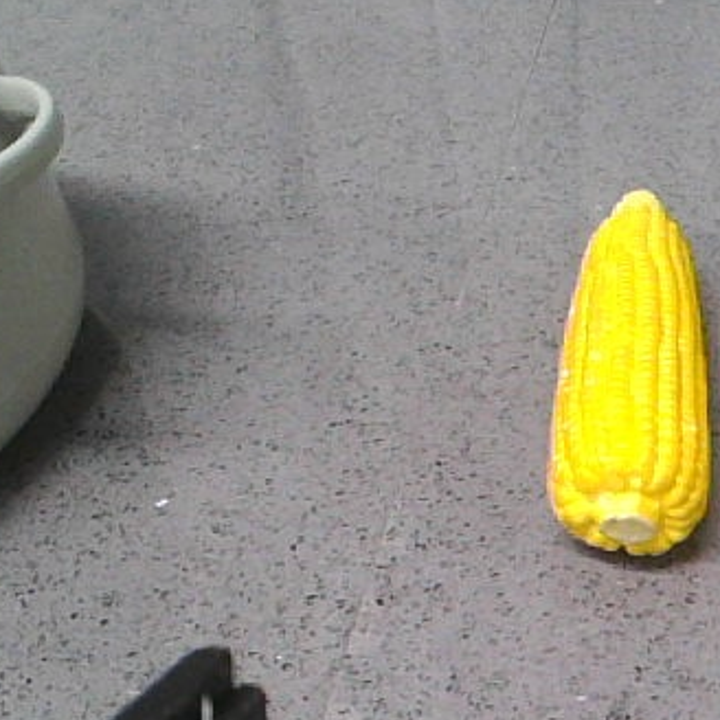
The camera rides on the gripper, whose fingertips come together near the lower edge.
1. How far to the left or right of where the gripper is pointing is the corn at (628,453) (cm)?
2.8 centimetres right
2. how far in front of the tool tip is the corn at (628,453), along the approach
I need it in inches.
8.0 inches
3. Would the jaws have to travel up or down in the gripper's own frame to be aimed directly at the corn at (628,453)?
down
